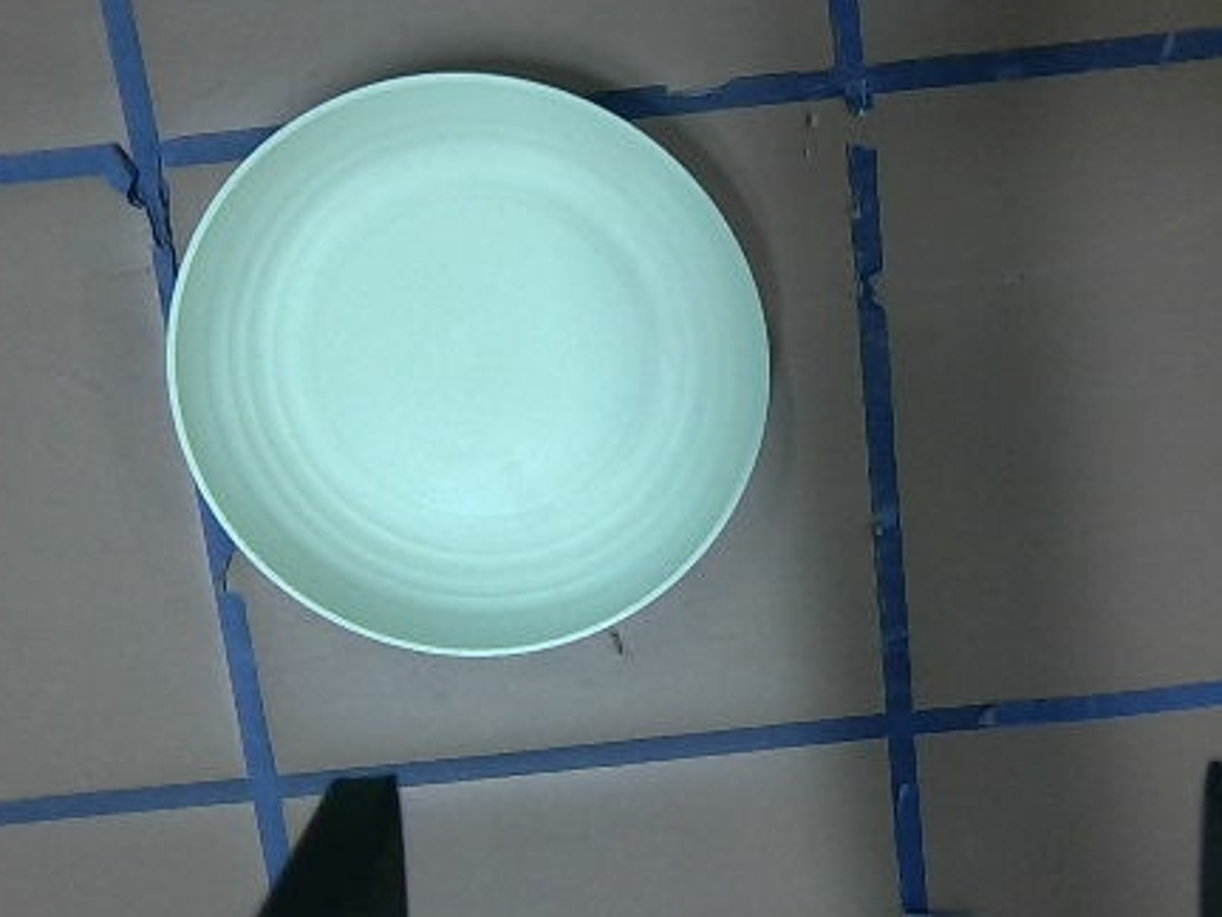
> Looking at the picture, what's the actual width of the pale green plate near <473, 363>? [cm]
I'd estimate 19.9 cm.
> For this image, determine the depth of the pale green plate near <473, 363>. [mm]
It's about 457 mm away.
